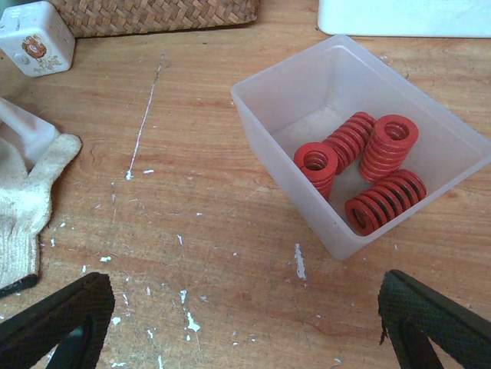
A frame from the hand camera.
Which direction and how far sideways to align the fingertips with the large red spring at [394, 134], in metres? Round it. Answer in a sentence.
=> Measured left/right from the fingertips, the large red spring at [394, 134] sits 0.11 metres to the right.
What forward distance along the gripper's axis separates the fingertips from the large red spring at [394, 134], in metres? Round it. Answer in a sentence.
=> Only counting the approach direction, the large red spring at [394, 134] is forward of the fingertip plane by 0.14 metres.
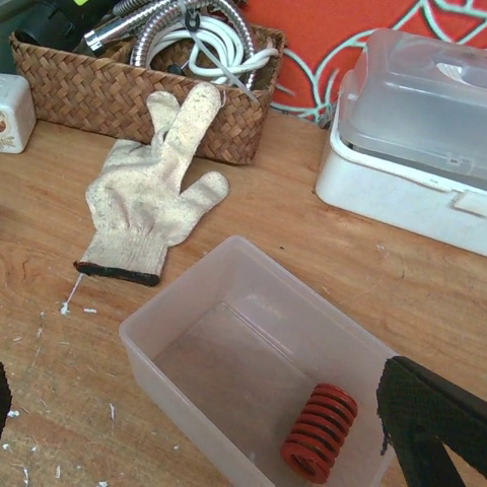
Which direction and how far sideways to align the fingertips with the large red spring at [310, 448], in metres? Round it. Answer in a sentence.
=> Measured left/right from the fingertips, the large red spring at [310, 448] sits 0.07 metres to the right.
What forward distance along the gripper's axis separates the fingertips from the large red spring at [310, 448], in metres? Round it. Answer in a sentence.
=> Only counting the approach direction, the large red spring at [310, 448] is forward of the fingertip plane by 0.08 metres.
